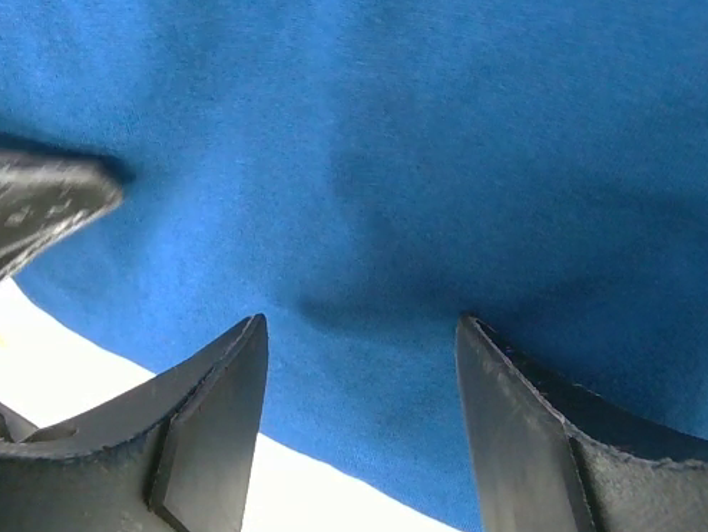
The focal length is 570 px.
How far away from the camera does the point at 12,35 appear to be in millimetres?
151

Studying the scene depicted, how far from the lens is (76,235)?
20.2 centimetres

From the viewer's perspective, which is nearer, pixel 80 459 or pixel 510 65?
pixel 80 459

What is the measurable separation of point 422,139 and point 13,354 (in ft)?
1.098

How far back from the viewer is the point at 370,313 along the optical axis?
0.497ft

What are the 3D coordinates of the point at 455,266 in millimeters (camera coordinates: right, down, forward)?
(23, 0, 130)

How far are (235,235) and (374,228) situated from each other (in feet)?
0.153

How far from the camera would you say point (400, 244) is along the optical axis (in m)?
0.133

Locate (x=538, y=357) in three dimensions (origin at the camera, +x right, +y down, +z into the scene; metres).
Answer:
(0.043, 0.021, 0.131)

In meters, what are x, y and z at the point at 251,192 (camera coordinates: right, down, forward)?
(-0.027, -0.019, 0.147)

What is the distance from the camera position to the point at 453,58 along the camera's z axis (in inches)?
4.00

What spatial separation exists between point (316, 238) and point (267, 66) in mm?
44

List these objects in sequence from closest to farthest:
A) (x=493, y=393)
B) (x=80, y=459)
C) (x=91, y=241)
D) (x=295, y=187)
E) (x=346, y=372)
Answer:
(x=80, y=459) → (x=493, y=393) → (x=295, y=187) → (x=346, y=372) → (x=91, y=241)

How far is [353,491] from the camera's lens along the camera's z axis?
248 mm

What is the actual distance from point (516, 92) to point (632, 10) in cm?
2.2

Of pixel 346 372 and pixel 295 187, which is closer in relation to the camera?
pixel 295 187

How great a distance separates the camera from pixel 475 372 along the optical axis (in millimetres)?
125

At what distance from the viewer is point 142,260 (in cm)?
19.0

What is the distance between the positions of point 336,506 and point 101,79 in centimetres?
20.7

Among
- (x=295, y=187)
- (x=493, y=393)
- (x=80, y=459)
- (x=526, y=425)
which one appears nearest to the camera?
(x=80, y=459)

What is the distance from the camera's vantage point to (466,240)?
0.124m

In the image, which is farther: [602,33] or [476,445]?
[476,445]
